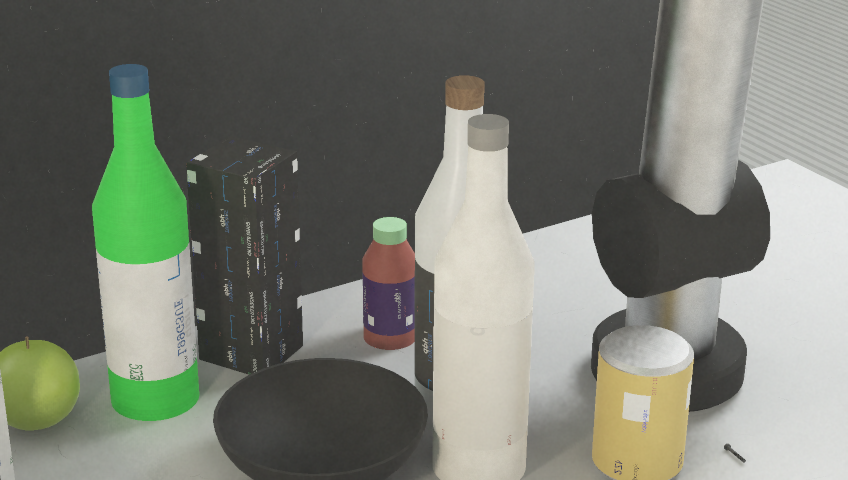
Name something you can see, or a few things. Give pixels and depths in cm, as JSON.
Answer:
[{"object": "bowl", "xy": [320, 421], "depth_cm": 132.1}]

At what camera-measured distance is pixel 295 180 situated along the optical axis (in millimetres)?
1366

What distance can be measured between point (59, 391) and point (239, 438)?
0.15 m

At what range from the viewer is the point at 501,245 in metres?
1.16

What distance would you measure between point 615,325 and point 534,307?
120mm

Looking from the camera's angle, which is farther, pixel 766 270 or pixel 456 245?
pixel 766 270

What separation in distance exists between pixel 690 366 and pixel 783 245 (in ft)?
1.49

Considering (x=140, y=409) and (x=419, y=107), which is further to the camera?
(x=419, y=107)

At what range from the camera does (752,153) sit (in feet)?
11.60

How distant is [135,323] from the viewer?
1292mm

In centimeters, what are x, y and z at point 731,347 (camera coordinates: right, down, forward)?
(26.9, 9.4, 138.2)

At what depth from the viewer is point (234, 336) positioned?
1390 mm

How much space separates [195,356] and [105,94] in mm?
392

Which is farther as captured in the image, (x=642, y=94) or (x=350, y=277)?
(x=642, y=94)

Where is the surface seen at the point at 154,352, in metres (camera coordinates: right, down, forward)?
(-0.223, 0.093, 1.305)

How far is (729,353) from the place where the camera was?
137.2 centimetres

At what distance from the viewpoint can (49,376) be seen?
128.7 centimetres

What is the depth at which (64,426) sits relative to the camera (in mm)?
1327
